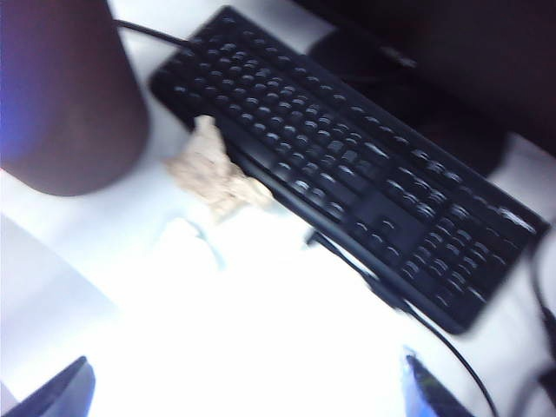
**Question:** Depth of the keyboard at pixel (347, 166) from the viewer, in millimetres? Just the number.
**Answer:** 430

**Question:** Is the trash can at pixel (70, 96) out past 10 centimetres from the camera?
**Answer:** Yes

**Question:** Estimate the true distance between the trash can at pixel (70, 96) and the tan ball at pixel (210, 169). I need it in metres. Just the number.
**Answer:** 0.167

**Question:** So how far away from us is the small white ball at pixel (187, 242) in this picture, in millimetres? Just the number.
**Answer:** 422

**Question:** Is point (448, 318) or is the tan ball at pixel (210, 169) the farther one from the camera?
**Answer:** tan ball at pixel (210, 169)

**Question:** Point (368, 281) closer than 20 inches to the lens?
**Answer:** Yes

